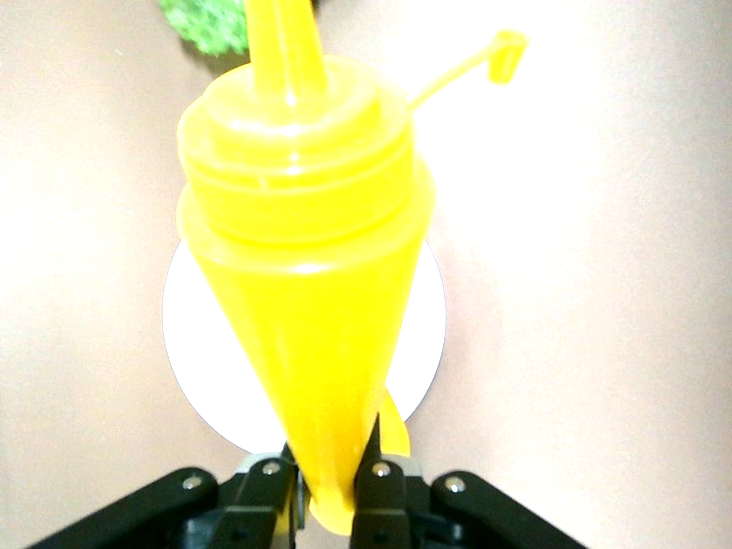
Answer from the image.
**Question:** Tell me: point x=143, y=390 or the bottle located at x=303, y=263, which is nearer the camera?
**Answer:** bottle located at x=303, y=263

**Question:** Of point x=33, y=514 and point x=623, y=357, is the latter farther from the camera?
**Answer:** no

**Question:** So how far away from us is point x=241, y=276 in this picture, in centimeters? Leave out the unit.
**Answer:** 6.1

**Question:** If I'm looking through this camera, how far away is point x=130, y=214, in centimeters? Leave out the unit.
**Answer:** 34.5

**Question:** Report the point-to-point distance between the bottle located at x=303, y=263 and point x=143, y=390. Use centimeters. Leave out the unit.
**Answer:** 34.2

